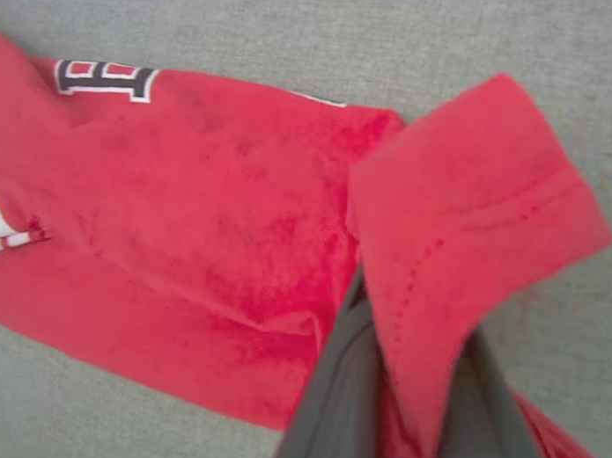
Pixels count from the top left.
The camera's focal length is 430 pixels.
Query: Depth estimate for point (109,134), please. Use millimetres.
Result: 201 millimetres.
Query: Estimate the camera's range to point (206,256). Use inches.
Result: 7.1 inches.
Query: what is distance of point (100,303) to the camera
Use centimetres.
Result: 21.3 centimetres.
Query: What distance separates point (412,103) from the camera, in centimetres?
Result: 16.2 centimetres.
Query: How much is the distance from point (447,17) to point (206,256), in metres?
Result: 0.135 metres.
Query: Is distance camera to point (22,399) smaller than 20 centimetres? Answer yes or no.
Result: No.
